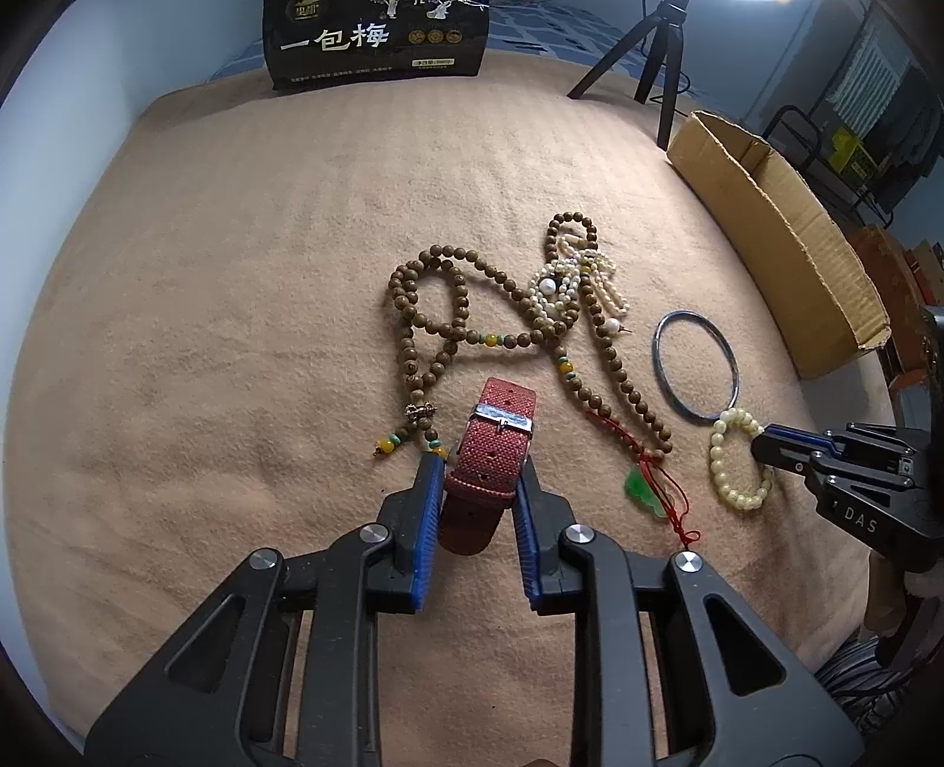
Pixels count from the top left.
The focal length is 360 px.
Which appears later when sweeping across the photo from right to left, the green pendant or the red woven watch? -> The red woven watch.
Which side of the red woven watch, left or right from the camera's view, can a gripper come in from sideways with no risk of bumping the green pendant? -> Left.
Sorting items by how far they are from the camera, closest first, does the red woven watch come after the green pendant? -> No.
